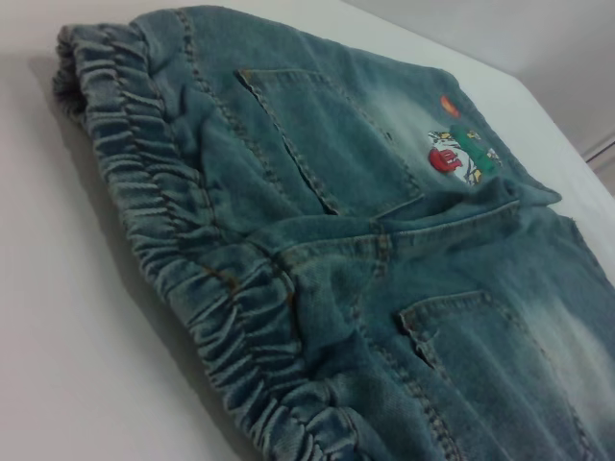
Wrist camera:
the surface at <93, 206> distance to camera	24.2 centimeters
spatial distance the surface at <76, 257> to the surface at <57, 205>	2.4 centimeters
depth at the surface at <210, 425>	21.7 centimeters
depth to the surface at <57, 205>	23.2 centimeters
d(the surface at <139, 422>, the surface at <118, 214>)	8.8 centimeters
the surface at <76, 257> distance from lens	22.3 centimeters
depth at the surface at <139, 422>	20.2 centimeters
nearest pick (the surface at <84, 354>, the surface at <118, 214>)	the surface at <84, 354>
